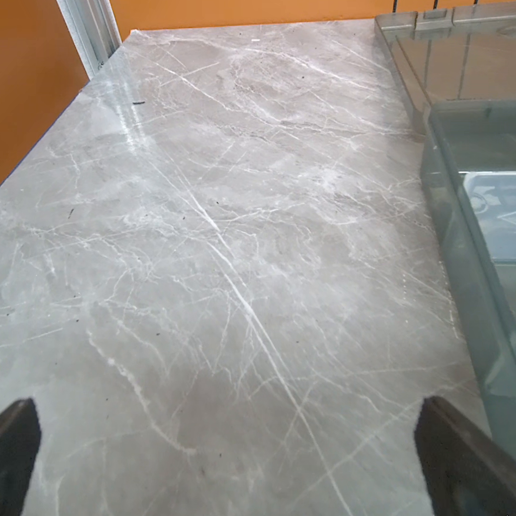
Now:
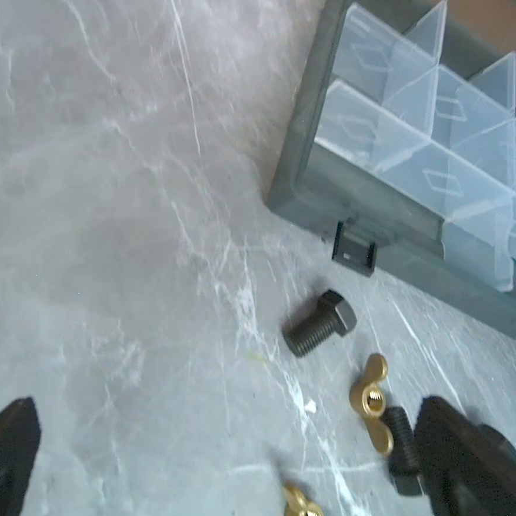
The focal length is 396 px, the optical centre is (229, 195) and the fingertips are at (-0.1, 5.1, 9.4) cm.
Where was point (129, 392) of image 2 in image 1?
out of view
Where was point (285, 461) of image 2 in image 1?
out of view
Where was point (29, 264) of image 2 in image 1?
out of view
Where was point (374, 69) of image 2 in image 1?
out of view
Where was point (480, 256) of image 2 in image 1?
out of view
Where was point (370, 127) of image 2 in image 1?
out of view
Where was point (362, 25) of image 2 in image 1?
[494, 188]
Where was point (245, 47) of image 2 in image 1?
[347, 296]
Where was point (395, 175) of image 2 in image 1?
out of view
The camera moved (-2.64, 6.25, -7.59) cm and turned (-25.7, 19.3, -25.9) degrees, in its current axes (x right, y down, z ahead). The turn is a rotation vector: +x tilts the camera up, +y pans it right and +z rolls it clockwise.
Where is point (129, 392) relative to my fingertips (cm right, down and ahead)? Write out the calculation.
Match in image 1: out of view, so can't triangulate
Estimated depth ≈ 20.0 cm
Right of the camera ≈ -5.0 cm
Down from the camera ≈ 9.3 cm
Offset = (right, down, depth) - fingertips = (-5.0, 9.3, 20.0) - (-0.1, 5.1, 9.4) = (-4.9, 4.2, 10.6) cm
Between the fingers? no
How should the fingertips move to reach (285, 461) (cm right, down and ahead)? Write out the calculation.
Match in image 1: out of view, so can't triangulate
Estimated depth ≈ 21.9 cm
Right of the camera ≈ 3.1 cm
Down from the camera ≈ 13.8 cm
Offset = (right, down, depth) - fingertips = (3.1, 13.8, 21.9) - (-0.1, 5.1, 9.4) = (3.2, 8.7, 12.5) cm
Between the fingers? no
